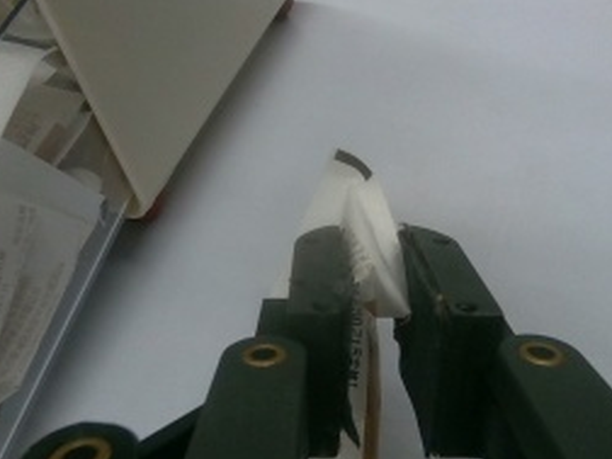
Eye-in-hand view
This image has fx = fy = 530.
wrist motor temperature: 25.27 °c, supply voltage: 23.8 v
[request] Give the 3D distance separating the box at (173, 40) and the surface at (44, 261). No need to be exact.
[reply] The box at (173, 40) and the surface at (44, 261) are 7 cm apart.
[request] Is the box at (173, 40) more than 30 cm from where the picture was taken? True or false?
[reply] False.
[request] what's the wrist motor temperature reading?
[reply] the wrist motor is at 25.27 °c.
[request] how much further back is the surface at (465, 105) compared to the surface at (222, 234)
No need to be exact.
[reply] With the surface at (222, 234) set to zero depth, the surface at (465, 105) sits at 3 cm.
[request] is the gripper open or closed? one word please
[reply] open
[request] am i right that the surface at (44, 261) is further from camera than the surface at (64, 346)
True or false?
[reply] False.
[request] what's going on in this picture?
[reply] a dark gripper is over a white surface with a crumpled white packet with printed text between its jaws, and there's a beige box-like object and a clear container of packets off to the left.
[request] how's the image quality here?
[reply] it's a bit dim and soft, with low detail.
